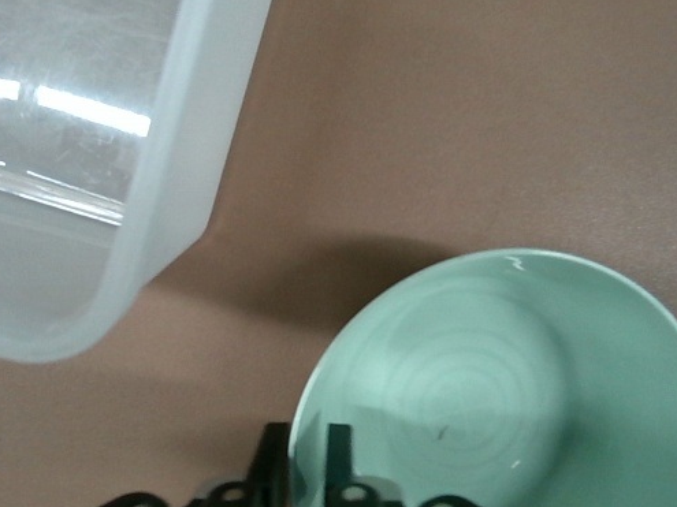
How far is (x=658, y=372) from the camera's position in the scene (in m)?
0.154

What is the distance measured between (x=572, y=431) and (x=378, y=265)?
9.1cm

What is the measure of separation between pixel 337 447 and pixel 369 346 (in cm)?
4.3

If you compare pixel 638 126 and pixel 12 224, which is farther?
pixel 638 126

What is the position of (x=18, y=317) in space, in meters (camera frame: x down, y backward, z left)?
(0.010, -0.083, 0.051)

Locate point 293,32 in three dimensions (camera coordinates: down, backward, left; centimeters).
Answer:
(-7.0, -17.1, 1.4)

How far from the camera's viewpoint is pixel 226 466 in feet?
0.598

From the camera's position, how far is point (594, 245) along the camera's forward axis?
0.183 m

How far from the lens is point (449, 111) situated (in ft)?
0.577

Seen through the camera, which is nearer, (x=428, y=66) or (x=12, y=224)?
(x=12, y=224)

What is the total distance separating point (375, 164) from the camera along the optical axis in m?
0.176

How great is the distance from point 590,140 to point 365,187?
0.078 m

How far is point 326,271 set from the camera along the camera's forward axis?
178 mm

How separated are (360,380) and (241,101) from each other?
0.099 m

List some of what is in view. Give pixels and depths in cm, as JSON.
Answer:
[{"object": "bowl", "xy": [513, 409], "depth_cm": 18.6}]

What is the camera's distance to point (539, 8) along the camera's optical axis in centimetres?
17.5

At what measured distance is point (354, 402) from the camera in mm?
179
